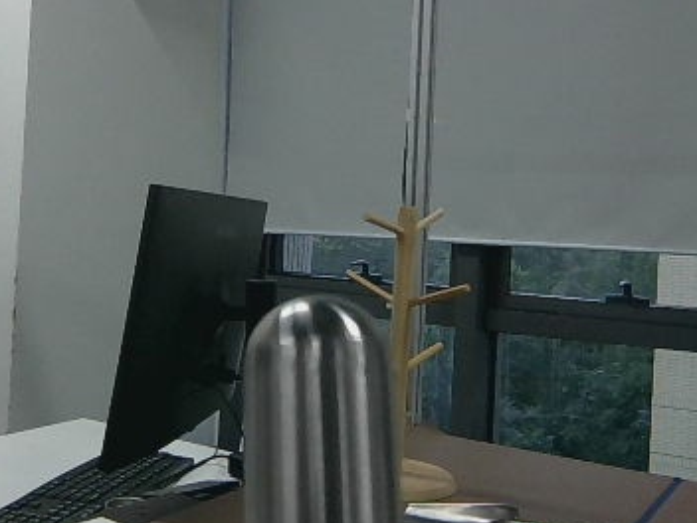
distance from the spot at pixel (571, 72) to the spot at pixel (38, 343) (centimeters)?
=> 163.8 cm
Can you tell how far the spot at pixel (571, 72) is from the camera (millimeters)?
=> 2599 mm
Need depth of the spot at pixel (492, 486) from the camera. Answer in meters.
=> 1.172 m
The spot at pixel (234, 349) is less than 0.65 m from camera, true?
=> No
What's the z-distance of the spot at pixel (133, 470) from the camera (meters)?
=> 1.414 m
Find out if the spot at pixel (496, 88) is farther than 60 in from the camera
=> Yes
